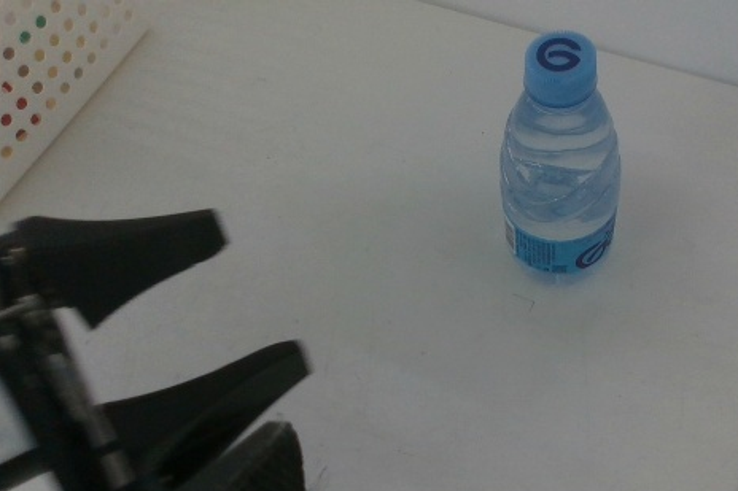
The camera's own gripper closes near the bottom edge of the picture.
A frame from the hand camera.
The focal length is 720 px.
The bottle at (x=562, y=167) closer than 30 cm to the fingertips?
Yes.
